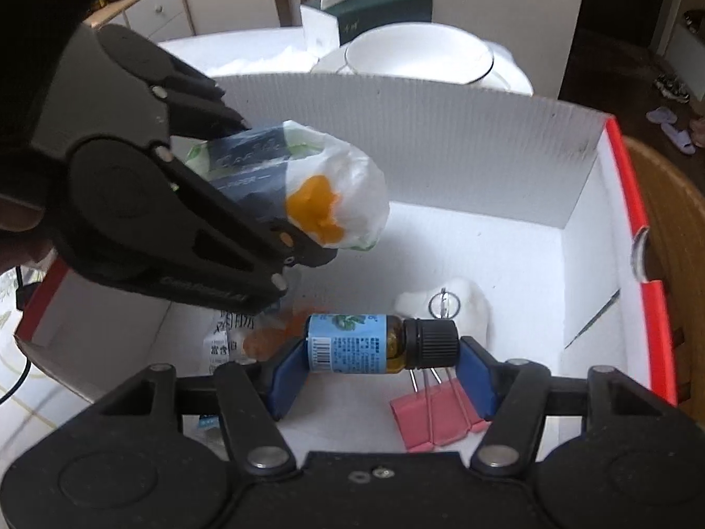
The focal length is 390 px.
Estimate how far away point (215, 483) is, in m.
0.05
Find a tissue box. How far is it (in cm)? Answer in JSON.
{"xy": [330, 28], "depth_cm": 38.1}
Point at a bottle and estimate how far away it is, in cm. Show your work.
Location: (341, 343)
Edges: (306, 343), (458, 345)
Size in pixels = √((458 - 306)² + (345 - 343)²) = 152 px
Physical size ≈ 5.4 cm
Distance from the camera = focal length × physical size / size in pixels = 390 × 5.4 / 152 = 13.9 cm
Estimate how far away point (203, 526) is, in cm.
3.8
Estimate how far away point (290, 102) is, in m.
0.24
